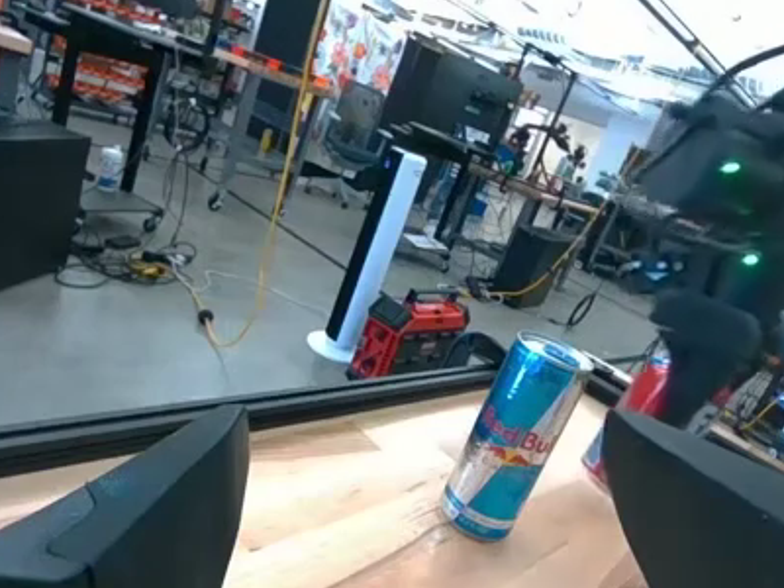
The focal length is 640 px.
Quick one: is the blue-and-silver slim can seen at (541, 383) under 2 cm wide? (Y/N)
N.

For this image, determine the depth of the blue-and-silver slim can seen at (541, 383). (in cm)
38.0 cm.

